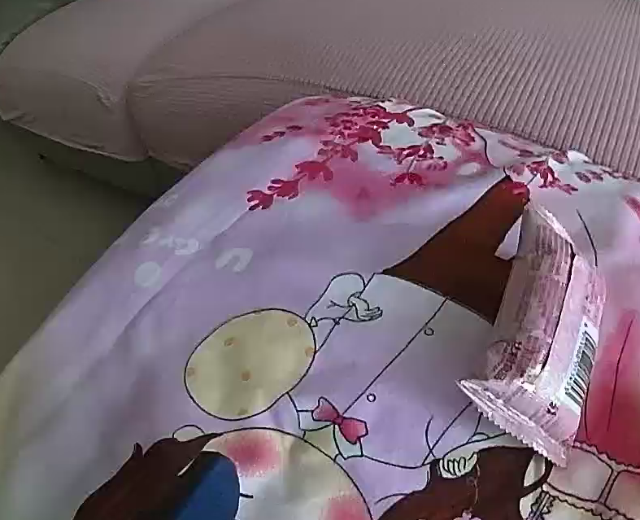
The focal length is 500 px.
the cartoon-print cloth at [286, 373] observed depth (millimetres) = 229
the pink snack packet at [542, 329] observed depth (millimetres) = 181
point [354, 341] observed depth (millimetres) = 234
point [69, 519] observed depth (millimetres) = 197
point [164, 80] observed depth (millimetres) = 624
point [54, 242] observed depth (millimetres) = 1085
